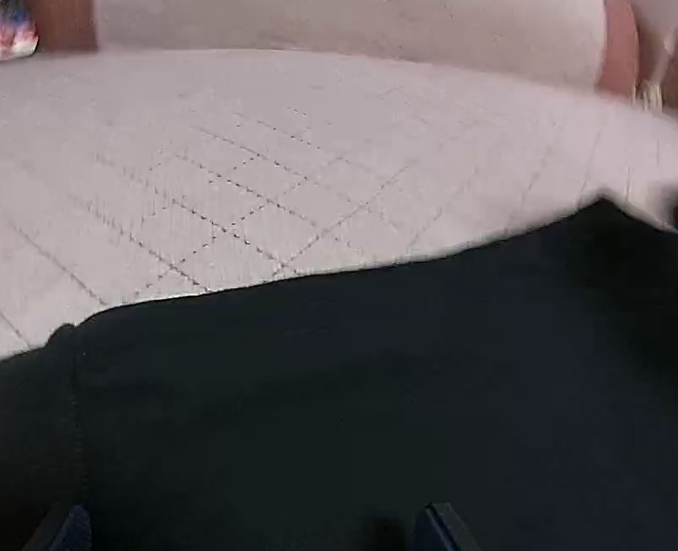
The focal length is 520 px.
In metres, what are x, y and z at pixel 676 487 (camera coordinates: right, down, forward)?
(0.128, 0.068, 0.149)

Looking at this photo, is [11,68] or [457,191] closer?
[457,191]

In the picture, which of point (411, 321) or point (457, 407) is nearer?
point (457, 407)

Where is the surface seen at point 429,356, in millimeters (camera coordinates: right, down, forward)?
(32, 28, 179)

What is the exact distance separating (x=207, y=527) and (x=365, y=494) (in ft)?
0.144

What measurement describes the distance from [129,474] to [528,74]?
66.0 cm

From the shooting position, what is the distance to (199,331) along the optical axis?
17.0 cm

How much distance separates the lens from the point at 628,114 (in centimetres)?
59.5

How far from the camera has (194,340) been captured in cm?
16.6

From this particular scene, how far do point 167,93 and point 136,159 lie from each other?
0.397 ft

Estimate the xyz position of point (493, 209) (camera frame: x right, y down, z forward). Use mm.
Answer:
(91, -41, 296)

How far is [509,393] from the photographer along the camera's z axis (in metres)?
0.172

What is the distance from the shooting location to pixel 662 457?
6.28 inches

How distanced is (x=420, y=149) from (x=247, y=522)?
0.918 feet

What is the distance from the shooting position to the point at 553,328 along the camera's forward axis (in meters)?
0.206

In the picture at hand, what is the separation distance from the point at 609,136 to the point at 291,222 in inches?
15.62

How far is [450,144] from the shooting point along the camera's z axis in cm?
36.1

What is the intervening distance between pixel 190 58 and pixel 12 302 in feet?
1.240

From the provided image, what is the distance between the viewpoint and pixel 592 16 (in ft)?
1.929

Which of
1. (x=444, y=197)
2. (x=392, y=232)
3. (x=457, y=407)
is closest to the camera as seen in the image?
(x=457, y=407)

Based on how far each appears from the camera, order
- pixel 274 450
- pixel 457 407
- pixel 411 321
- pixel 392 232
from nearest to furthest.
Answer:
pixel 274 450 < pixel 457 407 < pixel 411 321 < pixel 392 232

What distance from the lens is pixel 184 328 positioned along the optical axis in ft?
0.557

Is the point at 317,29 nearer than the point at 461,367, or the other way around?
the point at 461,367
